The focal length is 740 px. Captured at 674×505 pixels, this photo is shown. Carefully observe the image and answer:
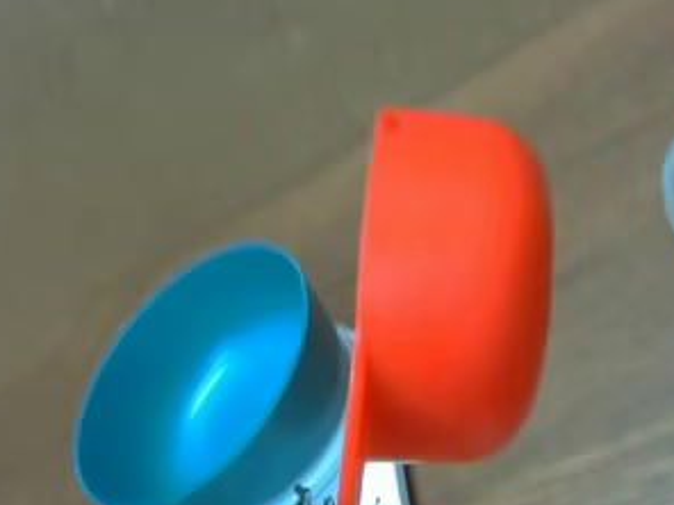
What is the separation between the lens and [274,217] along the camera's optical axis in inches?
26.44

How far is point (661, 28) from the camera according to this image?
1.701ft

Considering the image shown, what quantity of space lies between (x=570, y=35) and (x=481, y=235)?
541 mm

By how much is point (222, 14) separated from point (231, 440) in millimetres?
330

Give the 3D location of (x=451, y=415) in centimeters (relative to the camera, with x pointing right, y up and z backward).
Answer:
(1.5, -2.1, -9.3)

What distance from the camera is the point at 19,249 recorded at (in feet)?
2.386

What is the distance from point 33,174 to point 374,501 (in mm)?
459

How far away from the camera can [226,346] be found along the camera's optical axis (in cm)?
48.6

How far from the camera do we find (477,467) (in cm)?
38.3

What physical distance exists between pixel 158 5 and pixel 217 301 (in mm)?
252

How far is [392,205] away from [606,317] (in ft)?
1.095

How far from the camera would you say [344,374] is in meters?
0.408

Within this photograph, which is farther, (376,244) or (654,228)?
(654,228)

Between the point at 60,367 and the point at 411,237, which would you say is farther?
the point at 60,367

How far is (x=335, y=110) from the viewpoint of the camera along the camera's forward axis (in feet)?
2.126

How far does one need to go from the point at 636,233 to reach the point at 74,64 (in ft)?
1.475

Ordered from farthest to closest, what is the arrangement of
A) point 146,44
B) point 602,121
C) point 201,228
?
point 201,228, point 146,44, point 602,121

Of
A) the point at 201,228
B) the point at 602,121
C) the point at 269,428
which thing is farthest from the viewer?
the point at 201,228

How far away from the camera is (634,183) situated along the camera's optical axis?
17.44 inches

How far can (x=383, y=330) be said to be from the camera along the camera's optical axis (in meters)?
0.089

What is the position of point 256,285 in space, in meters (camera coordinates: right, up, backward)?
(-0.049, -0.021, -0.461)

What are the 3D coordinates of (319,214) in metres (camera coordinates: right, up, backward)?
(-0.014, 0.031, -0.627)

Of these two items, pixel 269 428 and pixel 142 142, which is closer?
pixel 269 428
